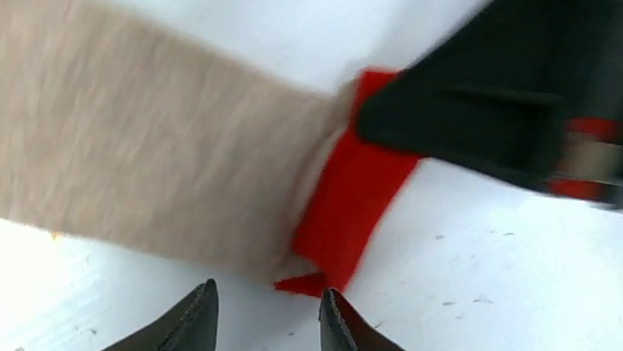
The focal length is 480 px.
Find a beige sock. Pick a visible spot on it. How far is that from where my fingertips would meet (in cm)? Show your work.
Where the fingertips would meet: pixel (268, 297), depth ~ 14.9 cm
Beige sock: pixel (61, 115), depth ~ 16.7 cm
Forward = object depth - fingertip depth = 16.7 - 14.9 = 1.8 cm
Right of the fingertips ~ -7.4 cm
Down from the fingertips ~ -6.2 cm
Total distance = sqrt(forward**2 + right**2 + down**2) = sqrt(1.8**2 + (-7.4)**2 + (-6.2)**2) = 9.8 cm
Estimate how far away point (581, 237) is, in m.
0.245
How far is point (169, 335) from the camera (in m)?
0.101
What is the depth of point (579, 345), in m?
0.251
